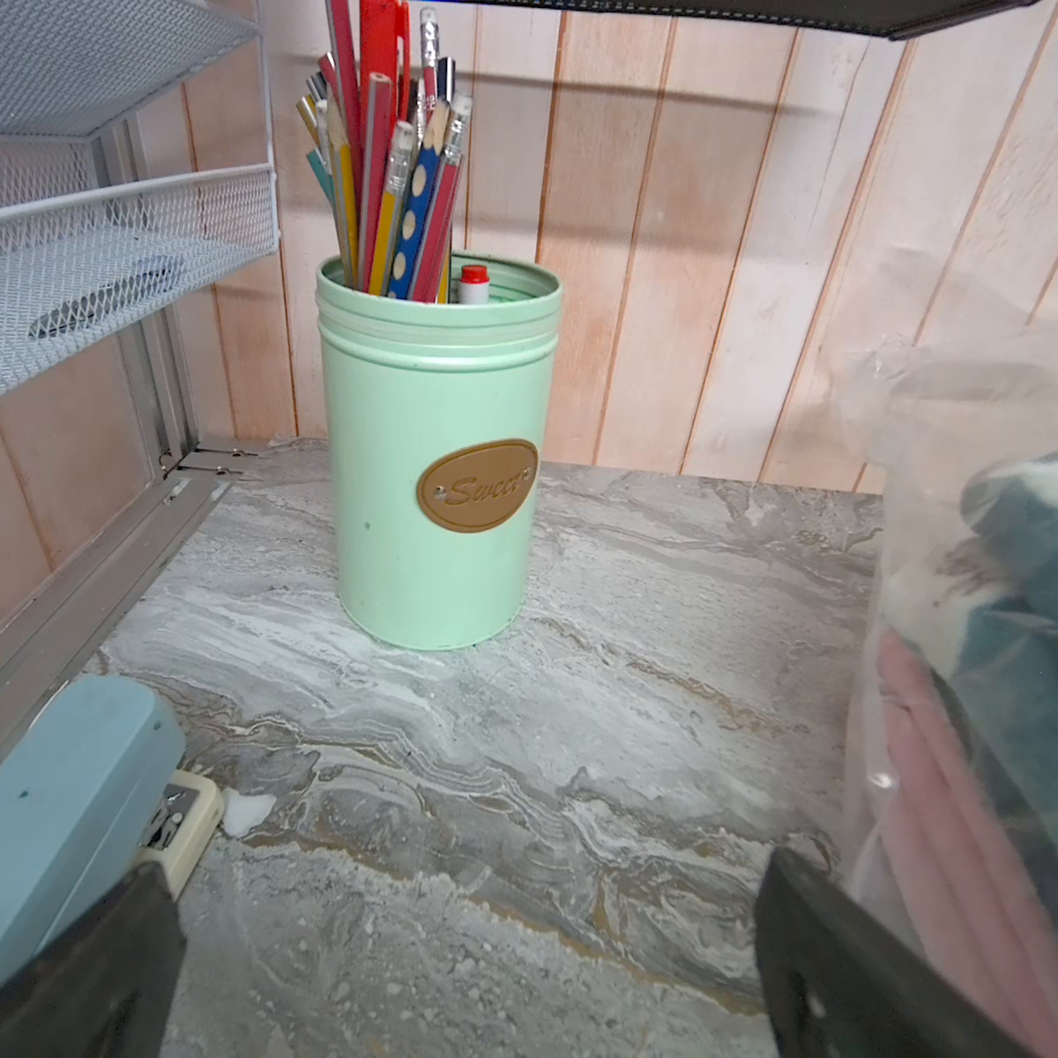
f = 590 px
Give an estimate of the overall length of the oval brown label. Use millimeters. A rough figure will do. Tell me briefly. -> About 56 millimetres, I think.
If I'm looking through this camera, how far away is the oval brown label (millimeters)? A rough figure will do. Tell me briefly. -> Its depth is about 253 millimetres.
